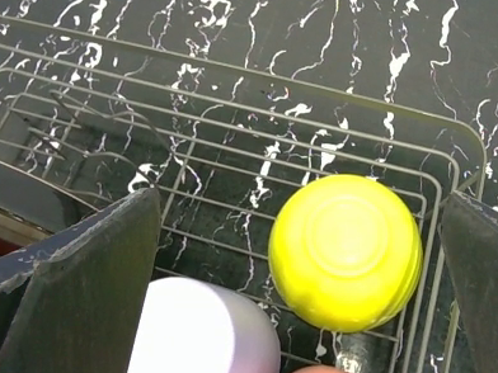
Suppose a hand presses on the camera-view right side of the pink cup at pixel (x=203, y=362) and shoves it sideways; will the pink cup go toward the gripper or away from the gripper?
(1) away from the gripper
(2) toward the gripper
1
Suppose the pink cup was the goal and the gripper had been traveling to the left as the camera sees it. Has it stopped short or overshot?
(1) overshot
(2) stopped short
2
